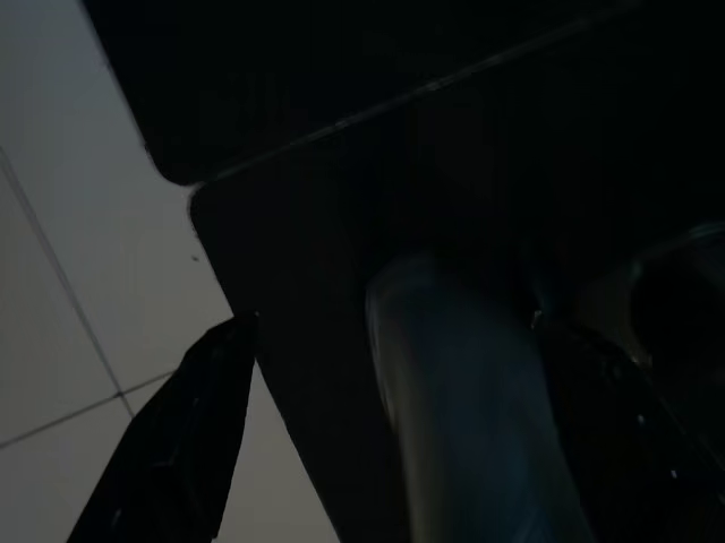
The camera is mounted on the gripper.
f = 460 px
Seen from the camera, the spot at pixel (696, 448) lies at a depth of 6.3 centimetres.
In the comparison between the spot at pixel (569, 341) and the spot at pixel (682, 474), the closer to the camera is the spot at pixel (682, 474).
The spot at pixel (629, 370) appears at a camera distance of 7.8 centimetres.
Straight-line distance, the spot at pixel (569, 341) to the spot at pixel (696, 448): 2.8 centimetres.
